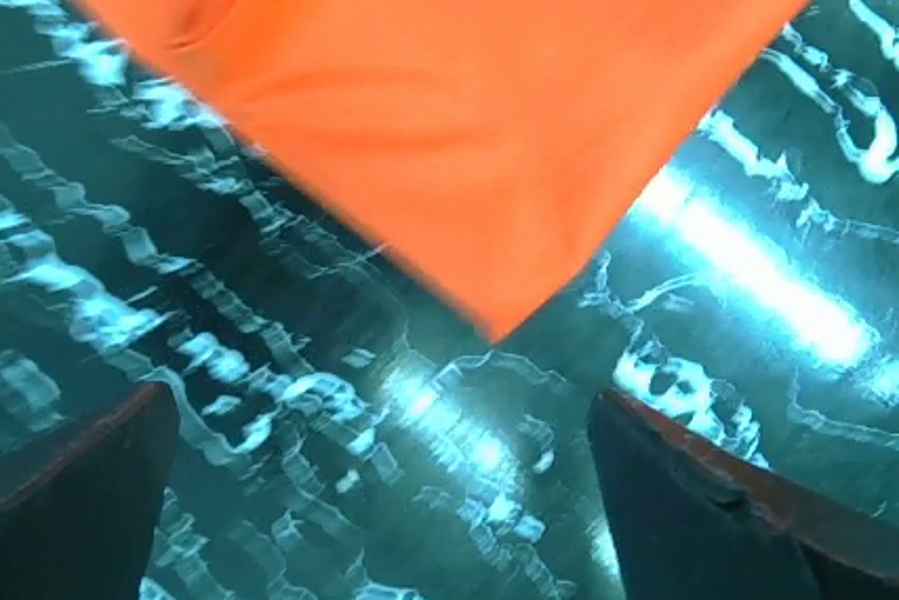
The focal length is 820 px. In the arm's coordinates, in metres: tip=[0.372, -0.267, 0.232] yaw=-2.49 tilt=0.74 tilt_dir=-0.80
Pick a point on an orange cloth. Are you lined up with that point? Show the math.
Orange cloth: at (470, 1)
Going straight down, the gripper lands at: (437, 280)
Offset right in the picture ≈ 0.012 m
Offset up in the picture ≈ 0.112 m
Picture right, in the arm's axes = (cos(yaw), sin(yaw)) = (cos(-2.49), sin(-2.49)) = (-0.795, -0.606)
Picture up, in the arm's axes = (-sin(yaw), cos(yaw)) = (0.606, -0.795)
Move = offset right * picture right + offset up * picture up = 0.012 * (-0.795, -0.606) + 0.112 * (0.606, -0.795) = (0.058, -0.096) m
Target = tip + move = (0.372, -0.267) + (0.058, -0.096) = (0.430, -0.363) m
Length of the move = sqrt(0.058^2 + (-0.096)^2) = 0.112 m
Lined up (within 0.02 m)? 0.112 >= 0.02, so no
